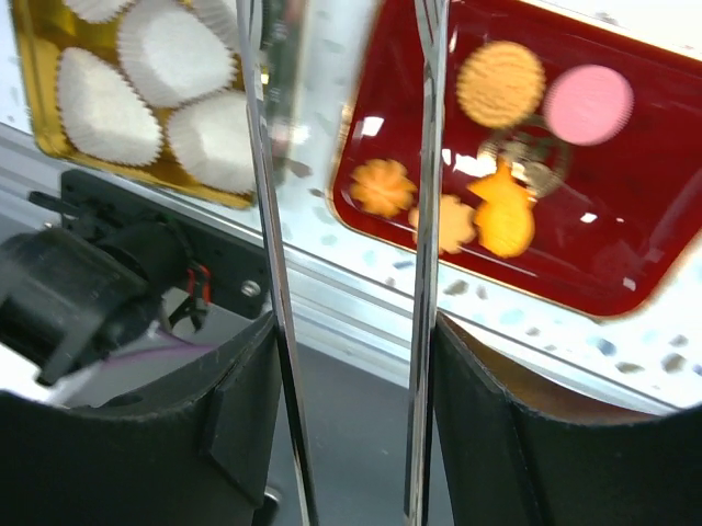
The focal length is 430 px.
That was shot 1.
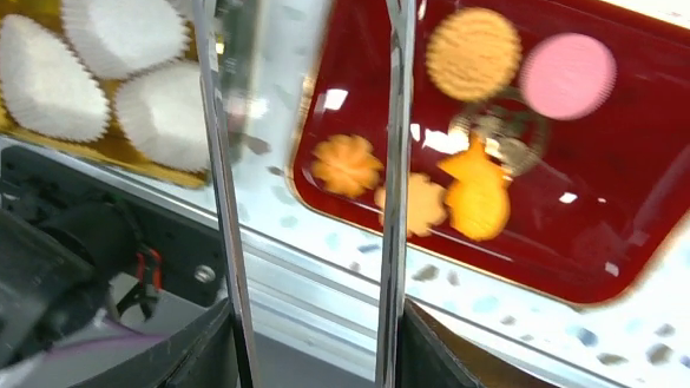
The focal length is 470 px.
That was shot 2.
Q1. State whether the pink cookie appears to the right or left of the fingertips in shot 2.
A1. right

